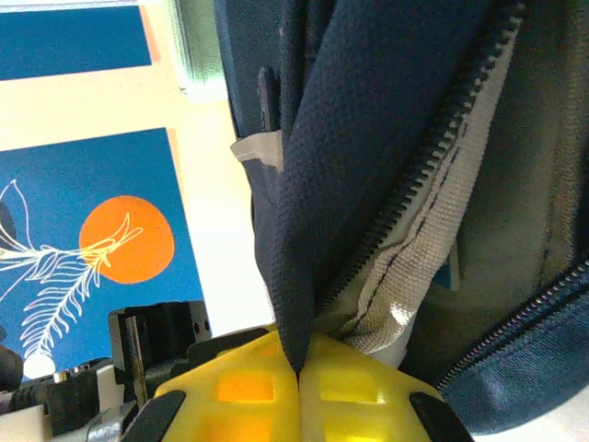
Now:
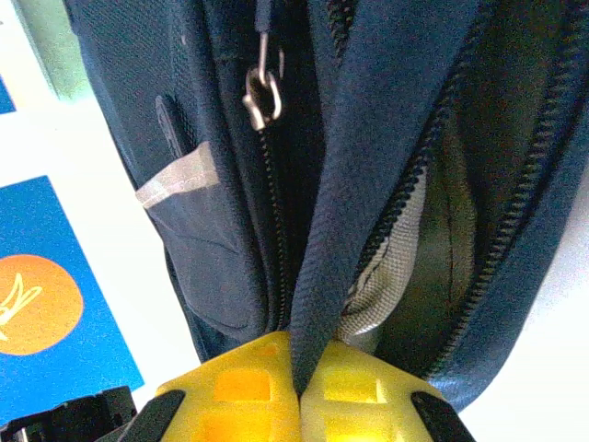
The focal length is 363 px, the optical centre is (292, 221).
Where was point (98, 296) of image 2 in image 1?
[187, 246]
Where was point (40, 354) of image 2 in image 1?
[134, 286]
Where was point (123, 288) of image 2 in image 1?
[210, 245]
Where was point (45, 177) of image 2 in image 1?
[164, 129]
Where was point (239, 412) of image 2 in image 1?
on the gripper
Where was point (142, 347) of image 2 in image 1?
[216, 302]
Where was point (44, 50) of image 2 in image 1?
[188, 20]
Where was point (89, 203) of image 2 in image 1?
[196, 160]
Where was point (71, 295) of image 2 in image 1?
[166, 240]
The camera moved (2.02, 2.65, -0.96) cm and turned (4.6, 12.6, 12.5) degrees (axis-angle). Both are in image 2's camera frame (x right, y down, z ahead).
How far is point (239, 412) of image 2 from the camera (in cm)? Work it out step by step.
In image 1: it moves with the camera, so can't triangulate
Depth ≈ 5.9 cm
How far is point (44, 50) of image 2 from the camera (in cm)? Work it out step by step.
In image 1: (188, 20)
Lens distortion: small
With the camera's turn undone = (188, 20) rotated by (-4.6, -12.6, -12.5) degrees = (59, 75)
Parallax in y = 75 − 50 = 25 px
Pixels from centre = 75 − 221 = -146 px
Depth = (focal length × move down − pixels from centre × move ahead) ÷ parallax = (363 × 2.65 − (-146) × (-0.96)) ÷ 25 = (961.95 − 140.16) ÷ 25 = 821.79 ÷ 25 = 32.9 cm
